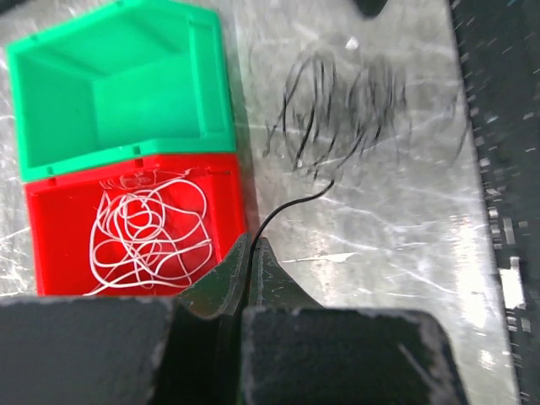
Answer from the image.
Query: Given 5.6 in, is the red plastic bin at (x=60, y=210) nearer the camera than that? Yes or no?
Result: No.
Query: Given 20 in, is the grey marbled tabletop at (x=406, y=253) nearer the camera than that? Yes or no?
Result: Yes.
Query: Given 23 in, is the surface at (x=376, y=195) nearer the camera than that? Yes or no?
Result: Yes.
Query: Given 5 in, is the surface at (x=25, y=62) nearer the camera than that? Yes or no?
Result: No.
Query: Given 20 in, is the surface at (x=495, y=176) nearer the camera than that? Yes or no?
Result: Yes.
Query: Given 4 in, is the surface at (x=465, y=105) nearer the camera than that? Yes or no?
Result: No.
